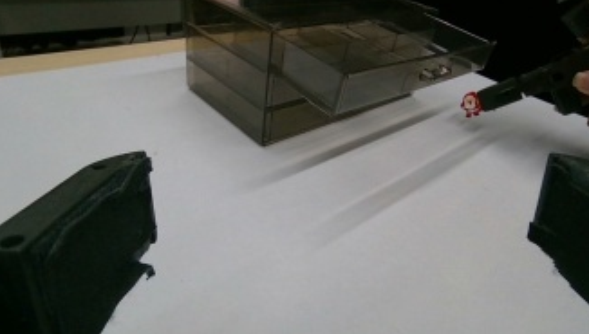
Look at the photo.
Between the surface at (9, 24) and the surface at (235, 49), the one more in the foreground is the surface at (235, 49).
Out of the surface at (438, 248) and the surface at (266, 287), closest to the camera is the surface at (266, 287).
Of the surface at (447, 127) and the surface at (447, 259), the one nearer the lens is the surface at (447, 259).
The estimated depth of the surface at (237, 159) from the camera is 32.4 cm.
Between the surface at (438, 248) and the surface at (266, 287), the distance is 12.3 cm.
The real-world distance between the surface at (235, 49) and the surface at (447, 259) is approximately 23.2 cm.
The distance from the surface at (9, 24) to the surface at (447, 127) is 144.2 cm.
